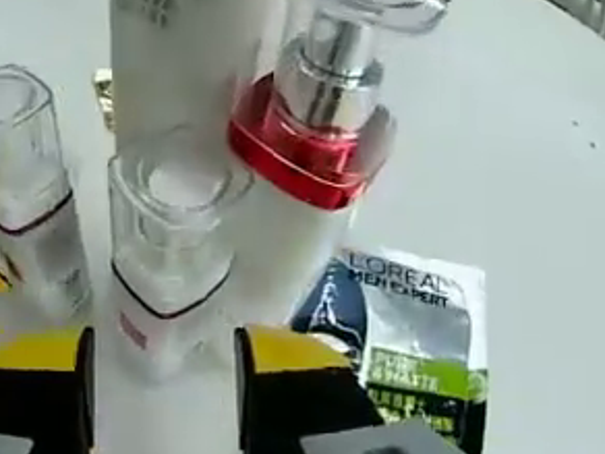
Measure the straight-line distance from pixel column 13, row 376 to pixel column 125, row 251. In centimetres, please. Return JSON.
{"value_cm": 4.3}

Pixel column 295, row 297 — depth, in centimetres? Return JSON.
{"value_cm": 14.5}

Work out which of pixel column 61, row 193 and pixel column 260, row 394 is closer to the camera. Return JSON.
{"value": "pixel column 260, row 394"}

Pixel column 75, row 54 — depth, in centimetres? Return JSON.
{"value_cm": 29.0}

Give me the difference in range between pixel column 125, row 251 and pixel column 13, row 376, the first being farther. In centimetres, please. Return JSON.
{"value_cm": 3.1}

